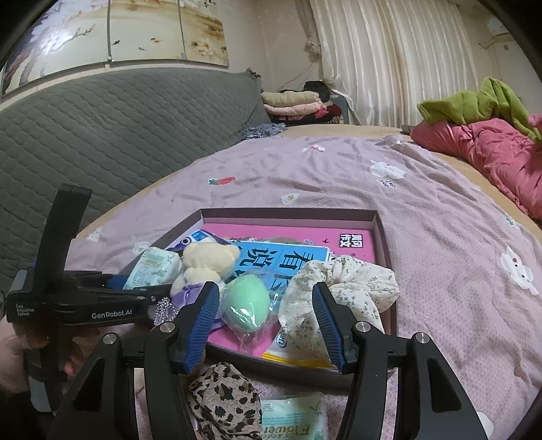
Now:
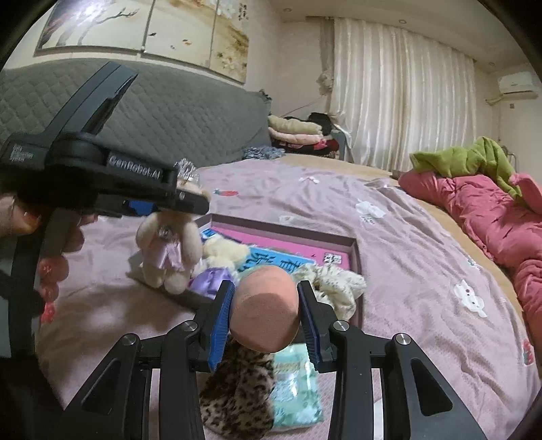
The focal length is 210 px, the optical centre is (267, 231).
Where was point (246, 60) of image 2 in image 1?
[224, 43]
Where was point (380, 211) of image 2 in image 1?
[399, 170]
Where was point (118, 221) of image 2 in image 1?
[109, 239]
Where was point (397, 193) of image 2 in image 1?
[413, 148]
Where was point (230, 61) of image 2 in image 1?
[207, 48]
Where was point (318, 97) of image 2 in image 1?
[309, 66]
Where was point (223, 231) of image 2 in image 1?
[215, 228]
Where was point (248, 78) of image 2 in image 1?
[231, 60]
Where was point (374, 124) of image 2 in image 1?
[372, 83]
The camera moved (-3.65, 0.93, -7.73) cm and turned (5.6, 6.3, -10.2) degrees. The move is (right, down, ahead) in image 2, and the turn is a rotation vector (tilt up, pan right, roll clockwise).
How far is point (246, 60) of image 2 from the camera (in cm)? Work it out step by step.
Match in image 1: (224, 43)
Lens distortion: too large to triangulate
Estimated depth ≈ 152.3 cm
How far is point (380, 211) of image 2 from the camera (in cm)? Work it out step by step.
Match in image 1: (399, 170)
Lens distortion: too large to triangulate
Estimated depth ≈ 55.3 cm
